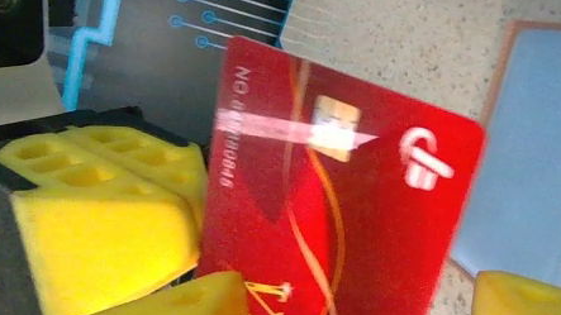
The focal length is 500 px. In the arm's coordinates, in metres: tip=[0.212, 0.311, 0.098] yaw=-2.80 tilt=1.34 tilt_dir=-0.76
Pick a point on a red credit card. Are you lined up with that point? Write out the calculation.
Red credit card: pixel (340, 176)
Spot straight below the gripper: (359, 296)
Gap right in the image ≈ 0.012 m, ignoring height (the point only appears left of the landing spot because of the viewpoint)
Gap up in the image ≈ 0.017 m
Image right, in the arm's axes = (cos(yaw), sin(yaw)) = (cos(-2.80), sin(-2.80)) = (-0.942, -0.335)
Image up, in the arm's axes = (-sin(yaw), cos(yaw)) = (0.335, -0.942)
Move = gap right × image right + gap up × image up = 0.012 × (-0.942, -0.335) + 0.017 × (0.335, -0.942) = (-0.006, -0.020) m
Goal = tip + move = (0.212, 0.311) + (-0.006, -0.020) = (0.206, 0.291) m
Distance to move = √((-0.006)² + (-0.020)²) = 0.021 m
Lined up (within 0.02 m)? 0.021 ≥ 0.02, so no
